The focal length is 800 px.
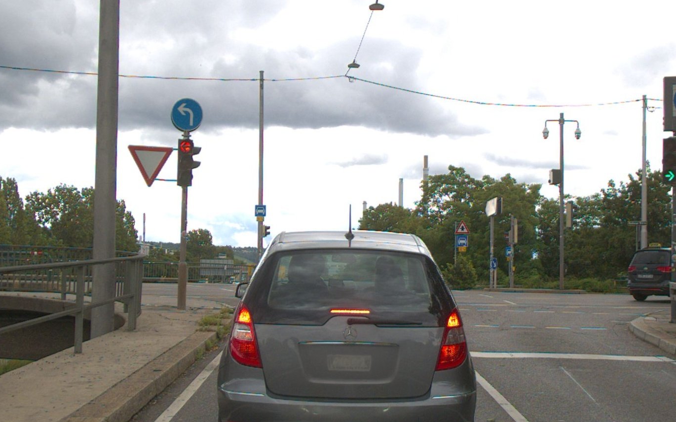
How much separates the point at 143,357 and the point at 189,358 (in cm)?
51

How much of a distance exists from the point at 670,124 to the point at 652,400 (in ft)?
29.3

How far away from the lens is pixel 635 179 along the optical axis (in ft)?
161

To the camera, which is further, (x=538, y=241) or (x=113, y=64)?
(x=538, y=241)

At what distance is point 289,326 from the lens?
16.5ft

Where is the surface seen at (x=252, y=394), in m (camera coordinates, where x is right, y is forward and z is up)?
(-0.54, 4.98, -1.09)

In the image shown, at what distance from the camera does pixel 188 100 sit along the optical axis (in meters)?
15.4

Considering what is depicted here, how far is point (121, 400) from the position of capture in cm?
653

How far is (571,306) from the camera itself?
2125cm

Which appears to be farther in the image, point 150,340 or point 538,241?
point 538,241

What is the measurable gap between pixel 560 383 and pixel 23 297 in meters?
11.5

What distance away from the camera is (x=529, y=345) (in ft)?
39.8

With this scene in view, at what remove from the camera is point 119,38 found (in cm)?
1180

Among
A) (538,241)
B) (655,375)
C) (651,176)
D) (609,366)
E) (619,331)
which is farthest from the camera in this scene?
(538,241)

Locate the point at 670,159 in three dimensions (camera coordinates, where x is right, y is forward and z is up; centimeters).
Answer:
(645, 1531, 95)

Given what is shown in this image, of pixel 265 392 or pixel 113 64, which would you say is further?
pixel 113 64

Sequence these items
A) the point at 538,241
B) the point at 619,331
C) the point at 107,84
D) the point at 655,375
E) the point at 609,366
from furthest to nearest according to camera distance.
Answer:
the point at 538,241
the point at 619,331
the point at 107,84
the point at 609,366
the point at 655,375

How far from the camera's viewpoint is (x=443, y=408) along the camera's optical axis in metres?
5.01

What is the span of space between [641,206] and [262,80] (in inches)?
952

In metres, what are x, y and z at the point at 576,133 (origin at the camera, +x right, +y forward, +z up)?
(8.84, 29.44, 2.75)

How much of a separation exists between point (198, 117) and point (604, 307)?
39.9 feet

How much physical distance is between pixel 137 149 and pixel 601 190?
4141 cm

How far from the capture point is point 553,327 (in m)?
15.3
